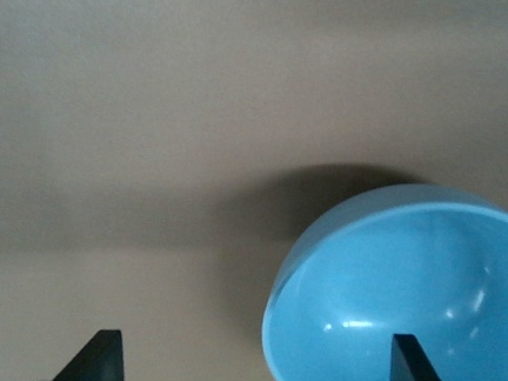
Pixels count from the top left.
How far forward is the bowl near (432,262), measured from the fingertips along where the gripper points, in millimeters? That'd be 73 millimeters.
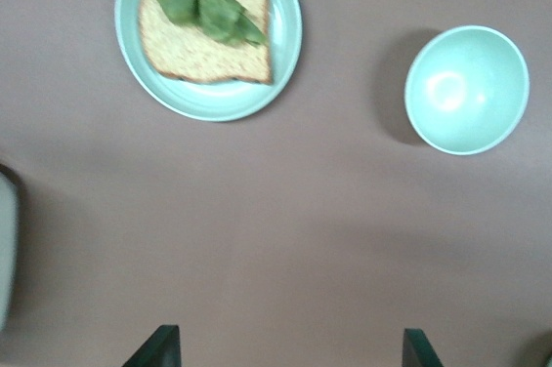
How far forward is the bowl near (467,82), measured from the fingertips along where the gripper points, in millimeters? That'd be 301 millimeters.
